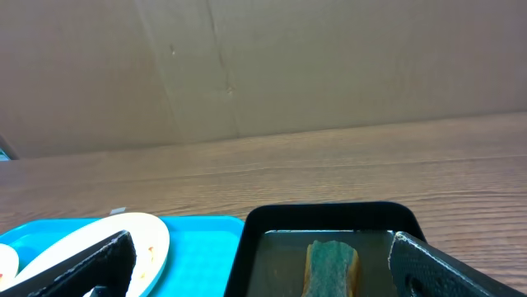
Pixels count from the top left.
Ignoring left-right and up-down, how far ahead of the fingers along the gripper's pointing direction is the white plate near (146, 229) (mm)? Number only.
217

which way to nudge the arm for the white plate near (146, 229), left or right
left

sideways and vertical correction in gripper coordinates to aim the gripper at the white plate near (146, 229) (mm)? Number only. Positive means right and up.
-161, -187

